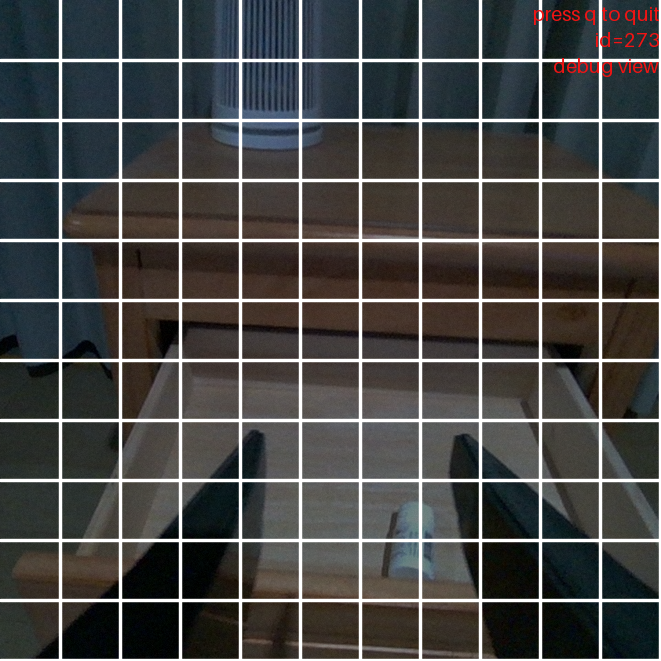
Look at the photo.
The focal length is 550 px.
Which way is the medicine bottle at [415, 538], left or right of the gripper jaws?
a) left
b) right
b
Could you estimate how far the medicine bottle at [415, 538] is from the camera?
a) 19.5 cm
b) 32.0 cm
b
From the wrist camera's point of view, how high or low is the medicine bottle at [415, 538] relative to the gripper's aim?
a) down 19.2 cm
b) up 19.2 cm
a
